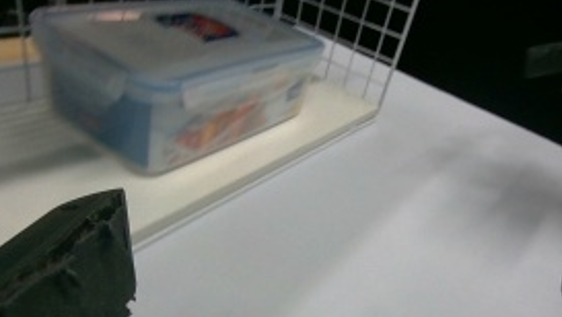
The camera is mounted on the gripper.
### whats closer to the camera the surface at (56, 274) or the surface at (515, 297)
The surface at (56, 274)

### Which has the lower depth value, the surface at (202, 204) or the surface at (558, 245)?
The surface at (202, 204)

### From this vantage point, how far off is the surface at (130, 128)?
27.7 cm

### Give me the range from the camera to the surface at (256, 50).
32.7 cm

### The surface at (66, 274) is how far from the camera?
6.5 cm

